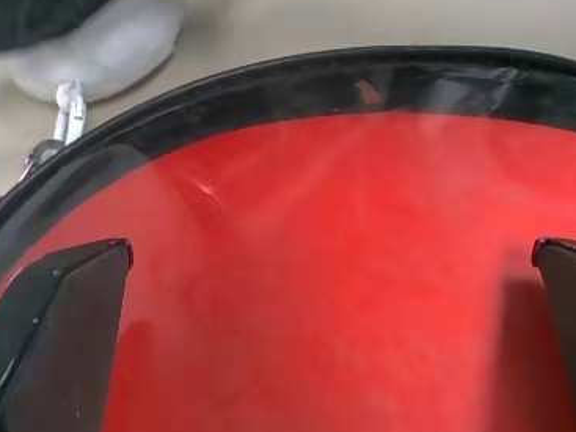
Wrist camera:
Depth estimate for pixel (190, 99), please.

about 14.5 cm

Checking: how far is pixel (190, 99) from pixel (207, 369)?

about 6.7 cm

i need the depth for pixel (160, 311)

about 11.4 cm

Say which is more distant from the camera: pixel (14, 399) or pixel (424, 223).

pixel (424, 223)

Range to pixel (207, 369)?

about 10.6 cm

